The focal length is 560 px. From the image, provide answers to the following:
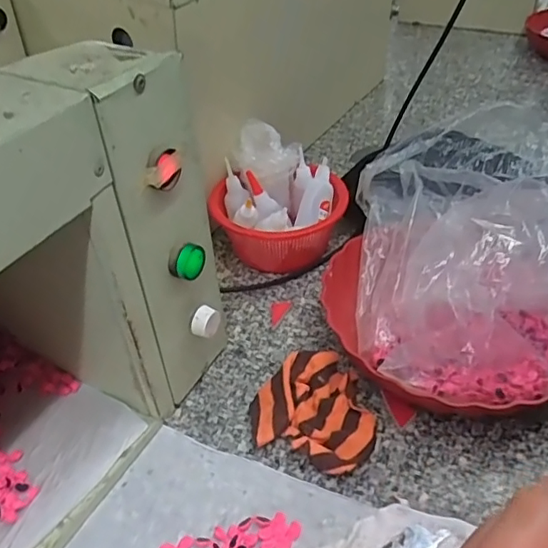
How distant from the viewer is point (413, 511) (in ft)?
1.360

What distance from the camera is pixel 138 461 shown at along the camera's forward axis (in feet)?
1.512

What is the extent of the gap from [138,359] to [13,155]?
196 millimetres

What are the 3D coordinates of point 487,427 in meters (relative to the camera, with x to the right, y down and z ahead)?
(0.179, 0.128, 0.472)

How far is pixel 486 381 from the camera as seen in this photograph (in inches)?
18.50

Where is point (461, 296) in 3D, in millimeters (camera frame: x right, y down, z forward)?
(157, 19, 472)

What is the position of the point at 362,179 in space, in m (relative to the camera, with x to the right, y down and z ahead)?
(0.097, -0.104, 0.617)

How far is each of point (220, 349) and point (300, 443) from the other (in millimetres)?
133

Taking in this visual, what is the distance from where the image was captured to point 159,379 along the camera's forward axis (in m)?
0.452

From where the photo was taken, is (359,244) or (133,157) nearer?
(133,157)

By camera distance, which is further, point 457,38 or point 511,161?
point 457,38

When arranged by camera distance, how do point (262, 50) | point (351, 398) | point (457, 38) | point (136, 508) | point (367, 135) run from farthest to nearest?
point (262, 50) → point (457, 38) → point (367, 135) → point (351, 398) → point (136, 508)

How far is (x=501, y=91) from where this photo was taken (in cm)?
100.7

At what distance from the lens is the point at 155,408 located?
46.7 cm

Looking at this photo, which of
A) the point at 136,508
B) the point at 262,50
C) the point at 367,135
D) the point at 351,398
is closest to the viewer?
the point at 136,508

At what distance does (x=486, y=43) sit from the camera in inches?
46.43

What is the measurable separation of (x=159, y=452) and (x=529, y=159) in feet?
1.572

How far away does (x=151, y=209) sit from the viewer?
0.385 meters

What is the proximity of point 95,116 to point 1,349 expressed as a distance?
0.979ft

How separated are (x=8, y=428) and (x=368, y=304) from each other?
33.5 cm

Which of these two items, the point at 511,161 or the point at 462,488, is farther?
the point at 511,161

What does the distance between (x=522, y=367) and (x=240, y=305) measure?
28.0 cm

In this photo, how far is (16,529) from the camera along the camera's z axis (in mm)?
400
